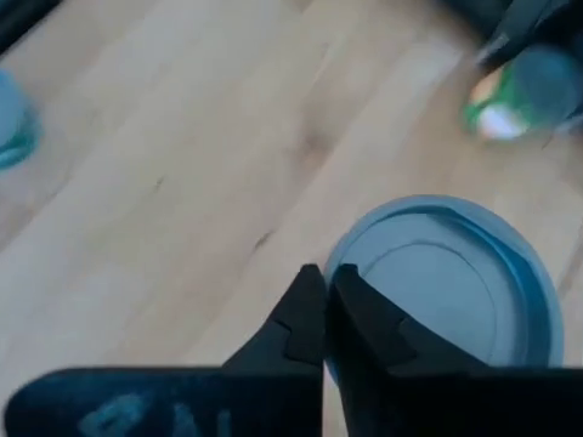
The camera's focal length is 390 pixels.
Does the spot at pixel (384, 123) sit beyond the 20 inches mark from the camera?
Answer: no
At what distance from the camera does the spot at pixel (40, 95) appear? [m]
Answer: 0.276 metres
